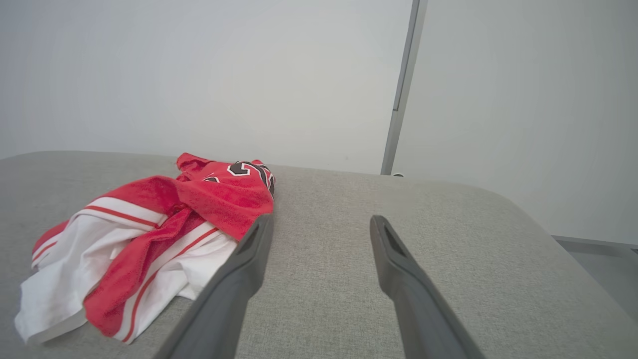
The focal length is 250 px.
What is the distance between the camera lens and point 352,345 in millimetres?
194

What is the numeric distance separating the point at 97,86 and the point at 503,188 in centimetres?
123.6

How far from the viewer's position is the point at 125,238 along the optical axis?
203mm

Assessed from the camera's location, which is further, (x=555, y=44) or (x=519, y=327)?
(x=555, y=44)

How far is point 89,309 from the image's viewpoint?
16.7 cm

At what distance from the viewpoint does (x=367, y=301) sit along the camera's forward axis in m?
0.226

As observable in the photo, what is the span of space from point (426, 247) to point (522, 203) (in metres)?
0.696

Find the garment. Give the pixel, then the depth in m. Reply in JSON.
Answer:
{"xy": [149, 224], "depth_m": 0.214}

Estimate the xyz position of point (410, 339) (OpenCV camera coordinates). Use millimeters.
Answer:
(25, 43, 65)

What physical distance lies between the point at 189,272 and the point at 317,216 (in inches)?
6.54

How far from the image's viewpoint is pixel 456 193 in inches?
16.99

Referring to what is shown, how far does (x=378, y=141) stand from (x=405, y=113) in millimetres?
106

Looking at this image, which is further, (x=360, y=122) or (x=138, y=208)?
(x=360, y=122)

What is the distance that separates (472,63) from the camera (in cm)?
58.8

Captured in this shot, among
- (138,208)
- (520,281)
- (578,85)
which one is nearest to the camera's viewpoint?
(138,208)

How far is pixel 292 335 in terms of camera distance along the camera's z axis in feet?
0.646

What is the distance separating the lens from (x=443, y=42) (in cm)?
56.7

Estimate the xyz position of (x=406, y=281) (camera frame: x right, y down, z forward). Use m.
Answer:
(0.027, 0.031, 0.073)
